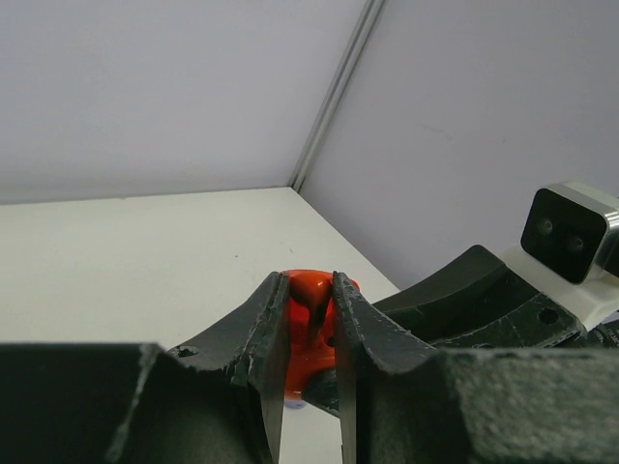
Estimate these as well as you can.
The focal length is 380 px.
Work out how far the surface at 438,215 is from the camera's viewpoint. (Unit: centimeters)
73.0 cm or so.
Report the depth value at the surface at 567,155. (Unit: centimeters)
About 57.9 cm from the camera.
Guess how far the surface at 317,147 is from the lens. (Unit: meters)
Its depth is about 0.906 m.
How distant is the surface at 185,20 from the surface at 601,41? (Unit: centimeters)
About 60.3 cm apart.
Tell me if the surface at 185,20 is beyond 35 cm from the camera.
yes
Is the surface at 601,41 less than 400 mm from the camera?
no
